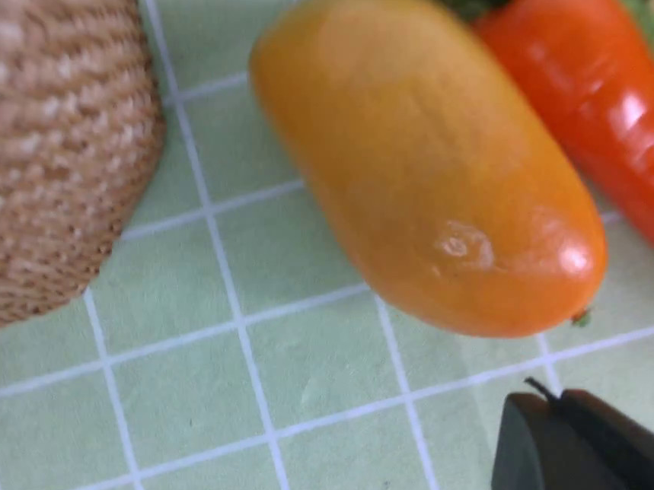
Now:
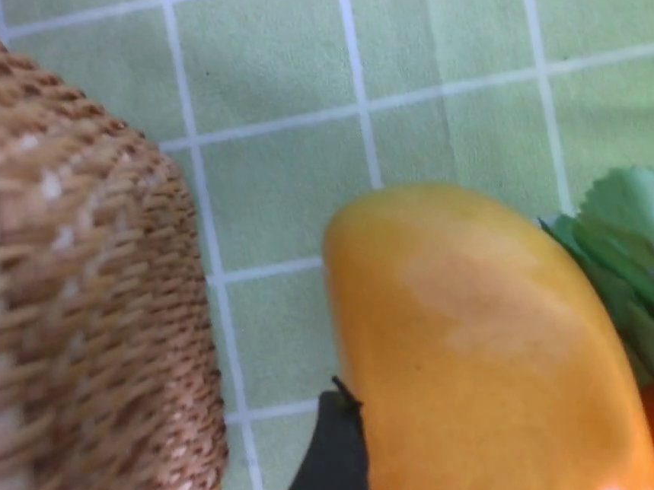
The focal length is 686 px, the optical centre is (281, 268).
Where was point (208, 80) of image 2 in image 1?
out of view
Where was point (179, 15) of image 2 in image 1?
out of view
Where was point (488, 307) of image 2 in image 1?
out of view
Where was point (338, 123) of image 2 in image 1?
out of view
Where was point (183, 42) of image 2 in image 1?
out of view
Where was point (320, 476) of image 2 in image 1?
on the gripper
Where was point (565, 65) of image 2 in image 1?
out of view
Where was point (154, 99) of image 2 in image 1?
out of view
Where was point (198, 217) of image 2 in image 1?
out of view
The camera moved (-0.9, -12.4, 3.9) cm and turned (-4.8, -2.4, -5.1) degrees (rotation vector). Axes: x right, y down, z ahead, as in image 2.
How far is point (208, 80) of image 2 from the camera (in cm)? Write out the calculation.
Match in image 1: out of view, so can't triangulate
Depth ≈ 19.5 cm
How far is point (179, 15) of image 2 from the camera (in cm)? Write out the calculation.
Match in image 1: out of view, so can't triangulate
Depth ≈ 19.6 cm
